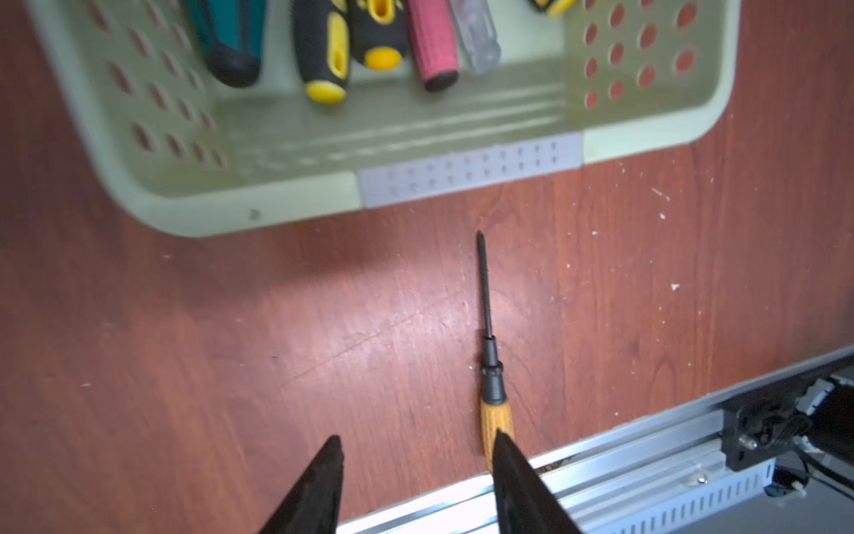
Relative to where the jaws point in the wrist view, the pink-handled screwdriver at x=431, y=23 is 12 cm up.
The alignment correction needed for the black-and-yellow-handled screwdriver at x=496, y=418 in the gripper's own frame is 5 cm to the right and 9 cm down.
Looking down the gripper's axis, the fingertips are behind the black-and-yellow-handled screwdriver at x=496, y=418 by 8 cm.
